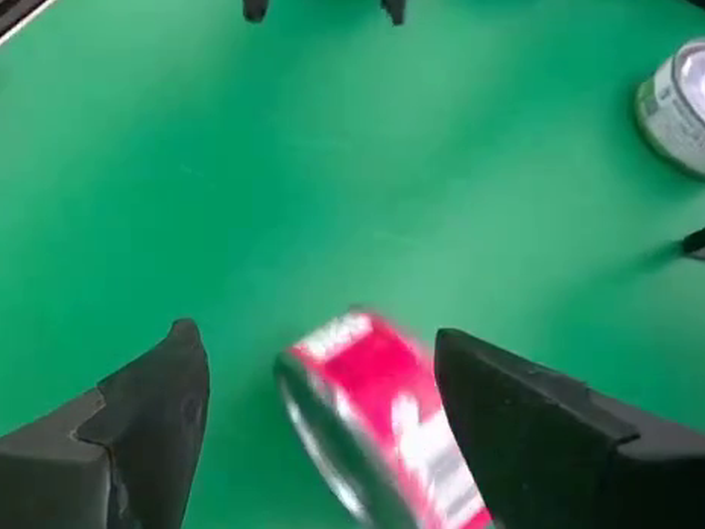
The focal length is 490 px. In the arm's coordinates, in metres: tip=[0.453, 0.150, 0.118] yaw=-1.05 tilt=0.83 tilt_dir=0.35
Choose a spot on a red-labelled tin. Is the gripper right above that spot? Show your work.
Red-labelled tin: pixel (356, 377)
Where the gripper would land: (256, 419)
Gap right in the image ≈ 0.020 m
Gap up in the image ≈ 0.003 m
Image right, in the arm's axes = (cos(yaw), sin(yaw)) = (cos(-1.05), sin(-1.05)) = (0.498, -0.867)
Image up, in the arm's axes = (-sin(yaw), cos(yaw)) = (0.867, 0.498)
Move = gap right × image right + gap up × image up = 0.020 × (0.498, -0.867) + 0.003 × (0.867, 0.498) = (0.013, -0.016) m
New position = tip + move = (0.453, 0.150) + (0.013, -0.016) = (0.466, 0.134) m
Length of the move = √(0.013² + (-0.016)²) = 0.021 m
Lined up (within 0.02 m)? 0.021 ≥ 0.02, so no
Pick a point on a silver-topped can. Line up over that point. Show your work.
Silver-topped can: pixel (699, 98)
Where the gripper would land: (256, 419)
Gap right in the image ≈ 0.253 m
Gap up in the image ≈ 0.184 m
Image right, in the arm's axes = (cos(yaw), sin(yaw)) = (cos(-1.05), sin(-1.05)) = (0.498, -0.867)
Image up, in the arm's axes = (-sin(yaw), cos(yaw)) = (0.867, 0.498)
Move = gap right × image right + gap up × image up = 0.253 × (0.498, -0.867) + 0.184 × (0.867, 0.498) = (0.286, -0.128) m
New position = tip + move = (0.453, 0.150) + (0.286, -0.128) = (0.739, 0.022) m
Length of the move = √(0.286² + (-0.128)²) = 0.313 m
Lined up already (within 0.02 m)? 0.313 ≥ 0.02, so no
